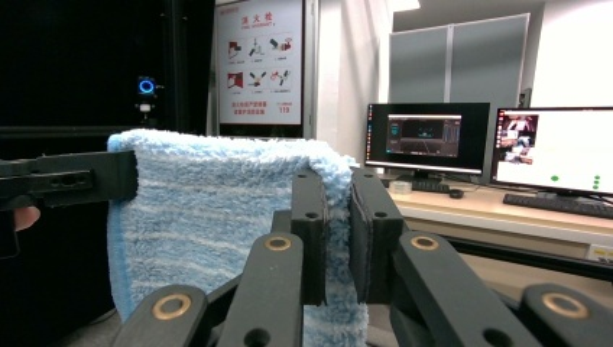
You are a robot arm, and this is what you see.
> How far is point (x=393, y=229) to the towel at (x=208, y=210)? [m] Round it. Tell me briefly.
Around 0.10 metres.
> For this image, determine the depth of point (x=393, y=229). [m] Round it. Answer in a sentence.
I'd estimate 0.08 metres.
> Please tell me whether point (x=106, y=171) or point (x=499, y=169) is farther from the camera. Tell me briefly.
Looks like point (x=499, y=169).
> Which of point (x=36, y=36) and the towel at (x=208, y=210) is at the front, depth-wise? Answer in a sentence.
Pretty sure it's the towel at (x=208, y=210).
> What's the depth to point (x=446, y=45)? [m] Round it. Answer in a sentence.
That's 1.72 metres.
